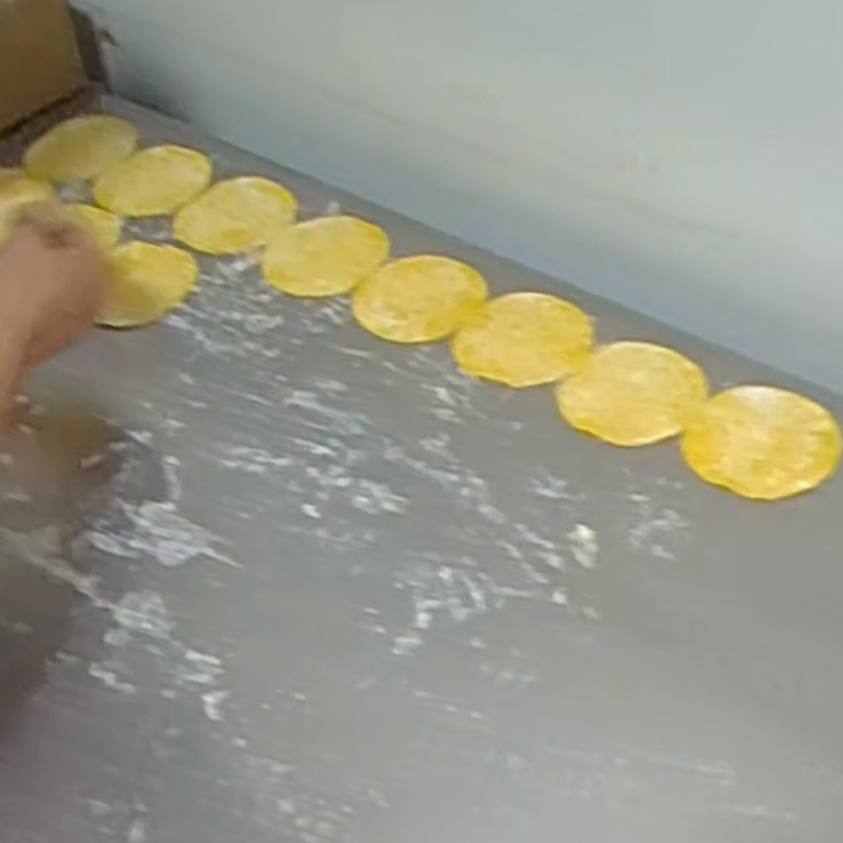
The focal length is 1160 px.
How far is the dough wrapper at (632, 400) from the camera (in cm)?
73.0
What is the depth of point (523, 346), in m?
0.77
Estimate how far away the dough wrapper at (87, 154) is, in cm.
94.2
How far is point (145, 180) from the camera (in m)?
0.91
